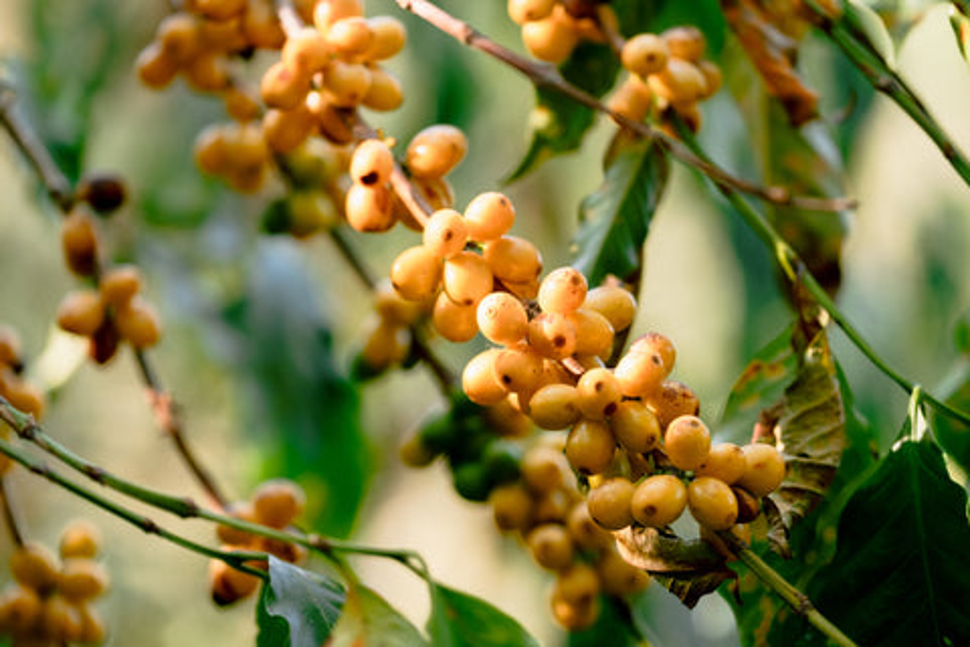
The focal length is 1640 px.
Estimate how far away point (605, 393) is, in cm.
29.6
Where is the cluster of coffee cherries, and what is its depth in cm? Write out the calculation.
Pixel: (110, 284)
Edges: (83, 180), (114, 354)
Apparent span = √((114 − 83)² + (354 − 180)²) = 177 px
Actual span ≈ 4.5 cm
Distance from the camera = focal length × actual span ÷ apparent span = 1640 × 4.5 ÷ 177 = 41.7 cm
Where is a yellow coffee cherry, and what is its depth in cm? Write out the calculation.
Pixel: (435, 152)
Edges: (409, 168), (463, 134)
Apparent span = √((463 − 409)² + (168 − 134)²) = 64 px
Actual span ≈ 1.3 cm
Distance from the camera = focal length × actual span ÷ apparent span = 1640 × 1.3 ÷ 64 = 33.3 cm
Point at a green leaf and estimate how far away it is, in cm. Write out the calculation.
Pixel: (300, 391)
Edges: (261, 243), (340, 534)
Apparent span = √((340 − 261)² + (534 − 243)²) = 302 px
Actual span ≈ 9.6 cm
Distance from the camera = focal length × actual span ÷ apparent span = 1640 × 9.6 ÷ 302 = 52.1 cm
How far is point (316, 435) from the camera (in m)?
0.51
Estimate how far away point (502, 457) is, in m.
0.41
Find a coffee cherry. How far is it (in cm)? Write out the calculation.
Pixel: (79, 243)
Edges: (75, 209), (83, 275)
Apparent span = √((83 − 75)² + (275 − 209)²) = 66 px
Actual span ≈ 1.7 cm
Distance from the camera = focal length × actual span ÷ apparent span = 1640 × 1.7 ÷ 66 = 42.2 cm
